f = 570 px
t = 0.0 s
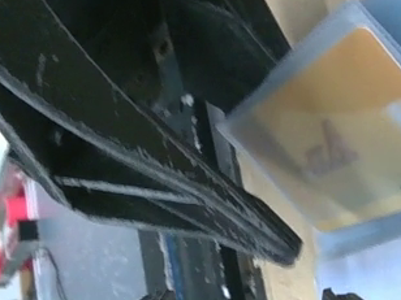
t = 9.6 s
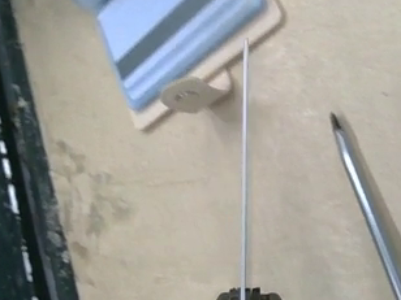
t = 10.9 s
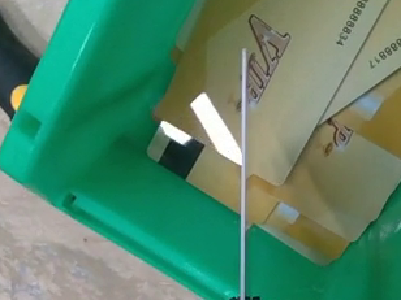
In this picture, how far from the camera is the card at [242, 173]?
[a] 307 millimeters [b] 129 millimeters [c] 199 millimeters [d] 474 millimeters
c
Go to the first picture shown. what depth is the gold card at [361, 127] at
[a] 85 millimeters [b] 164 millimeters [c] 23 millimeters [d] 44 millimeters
b
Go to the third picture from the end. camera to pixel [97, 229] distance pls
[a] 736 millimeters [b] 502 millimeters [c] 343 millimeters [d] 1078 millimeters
b
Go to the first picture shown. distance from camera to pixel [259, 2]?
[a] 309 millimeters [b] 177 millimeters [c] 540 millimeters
b
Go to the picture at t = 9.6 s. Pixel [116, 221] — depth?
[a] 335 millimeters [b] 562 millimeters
a
